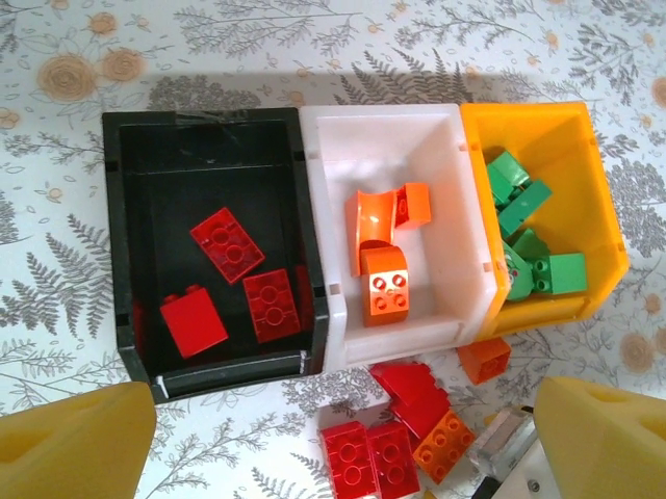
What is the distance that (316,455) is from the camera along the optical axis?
1.010 ft

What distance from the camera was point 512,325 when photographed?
12.72 inches

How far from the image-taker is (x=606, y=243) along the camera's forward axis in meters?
0.318

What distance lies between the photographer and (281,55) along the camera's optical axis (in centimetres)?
36.0

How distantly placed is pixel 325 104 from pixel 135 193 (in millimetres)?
181

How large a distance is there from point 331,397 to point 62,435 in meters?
0.268

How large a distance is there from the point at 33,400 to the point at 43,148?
0.595 feet

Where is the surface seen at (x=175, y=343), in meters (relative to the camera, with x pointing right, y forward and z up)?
(-0.117, 0.292, -0.068)

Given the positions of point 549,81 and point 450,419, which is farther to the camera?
point 549,81

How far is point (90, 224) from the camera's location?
299 mm

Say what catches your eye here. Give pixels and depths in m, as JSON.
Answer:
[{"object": "yellow-orange bin", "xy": [598, 224], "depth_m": 0.322}, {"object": "white bin", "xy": [442, 197], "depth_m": 0.317}]

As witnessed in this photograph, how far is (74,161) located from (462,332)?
1.053 ft

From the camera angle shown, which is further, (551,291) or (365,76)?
(365,76)

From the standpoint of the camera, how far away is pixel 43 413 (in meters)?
0.076

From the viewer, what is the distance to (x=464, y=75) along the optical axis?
40.4 cm

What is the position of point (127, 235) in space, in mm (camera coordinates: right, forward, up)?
(-120, 232, 8)

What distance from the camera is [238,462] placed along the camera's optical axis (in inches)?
11.58

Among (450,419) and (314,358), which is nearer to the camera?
(314,358)
